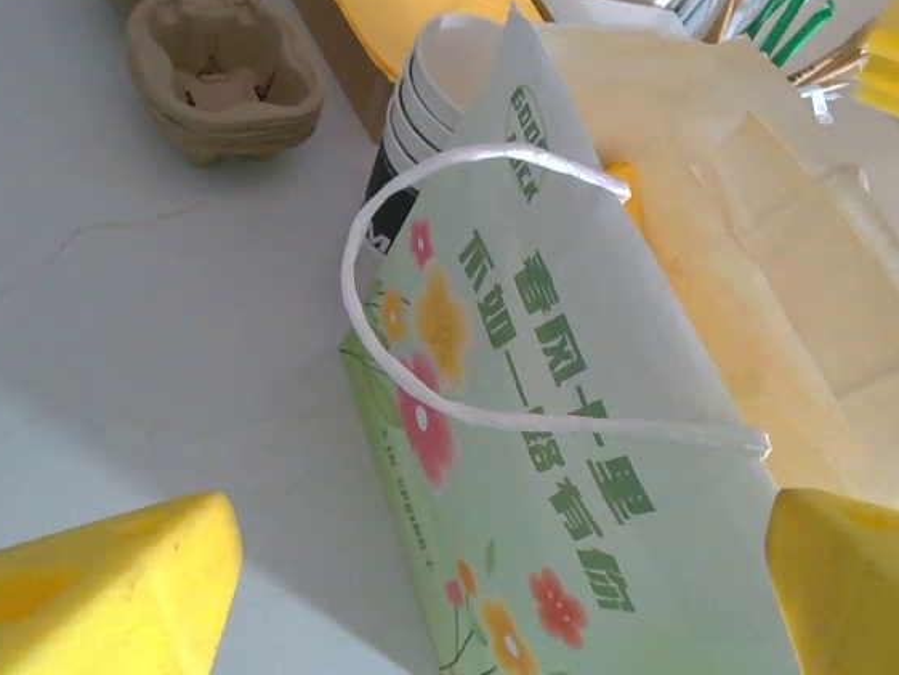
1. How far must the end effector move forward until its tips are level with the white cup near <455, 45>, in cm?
29.1 cm.
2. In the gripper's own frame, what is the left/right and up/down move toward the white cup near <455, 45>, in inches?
Left by 0.9 in and up by 1.7 in.
